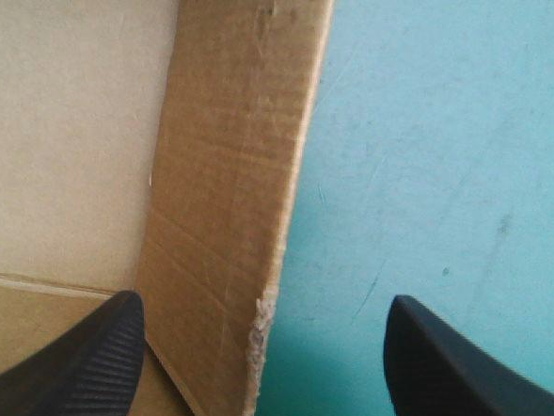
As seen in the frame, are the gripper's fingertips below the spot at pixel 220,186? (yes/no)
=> yes
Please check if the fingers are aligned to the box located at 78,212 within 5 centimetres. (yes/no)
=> no
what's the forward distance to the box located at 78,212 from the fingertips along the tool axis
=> ~3.9 inches
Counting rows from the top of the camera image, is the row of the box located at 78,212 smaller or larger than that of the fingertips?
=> smaller
